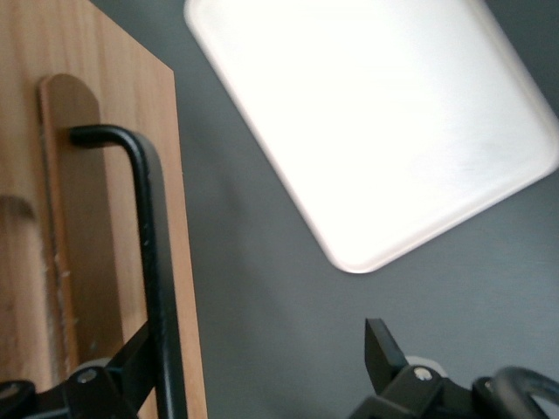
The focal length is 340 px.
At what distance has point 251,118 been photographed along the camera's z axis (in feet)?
1.295

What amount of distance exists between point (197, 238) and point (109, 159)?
26.8 cm

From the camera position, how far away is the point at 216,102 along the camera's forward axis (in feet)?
1.314

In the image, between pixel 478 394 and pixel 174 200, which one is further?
pixel 174 200

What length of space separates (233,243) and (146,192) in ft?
0.949

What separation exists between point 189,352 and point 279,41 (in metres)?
0.340

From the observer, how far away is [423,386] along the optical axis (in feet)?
0.294

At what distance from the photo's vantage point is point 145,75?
192 millimetres

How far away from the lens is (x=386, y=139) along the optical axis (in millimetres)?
376

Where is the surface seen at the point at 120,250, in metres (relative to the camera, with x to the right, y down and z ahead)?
(-0.075, 0.019, 0.154)

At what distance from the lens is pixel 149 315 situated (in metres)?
0.122

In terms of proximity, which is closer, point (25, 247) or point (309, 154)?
point (25, 247)

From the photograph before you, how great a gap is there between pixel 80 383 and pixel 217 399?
384mm

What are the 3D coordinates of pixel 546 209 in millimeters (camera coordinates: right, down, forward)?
(282, -1, 357)

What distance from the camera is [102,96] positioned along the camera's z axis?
6.21 inches

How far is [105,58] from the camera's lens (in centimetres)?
16.2

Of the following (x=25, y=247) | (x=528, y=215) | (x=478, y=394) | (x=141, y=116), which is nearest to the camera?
(x=478, y=394)

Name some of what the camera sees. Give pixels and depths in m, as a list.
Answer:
- handle (154,261): 0.122 m
